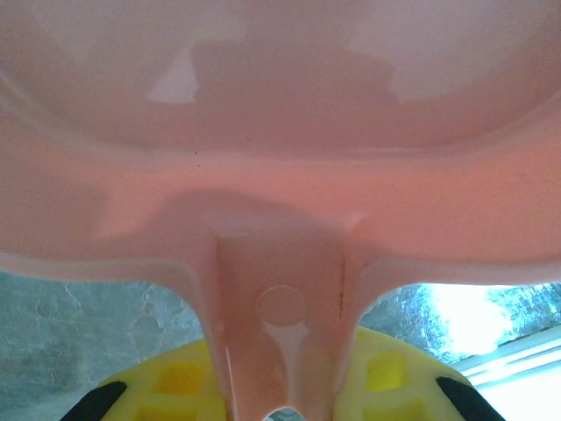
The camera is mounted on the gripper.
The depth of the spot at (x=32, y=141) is 0.074 m.
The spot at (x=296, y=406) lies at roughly 0.076 m from the camera.
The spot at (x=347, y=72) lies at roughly 0.074 m from the camera.
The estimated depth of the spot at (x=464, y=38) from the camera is 0.071 m.
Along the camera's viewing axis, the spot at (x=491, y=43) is 0.071 m out.
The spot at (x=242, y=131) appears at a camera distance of 0.077 m.
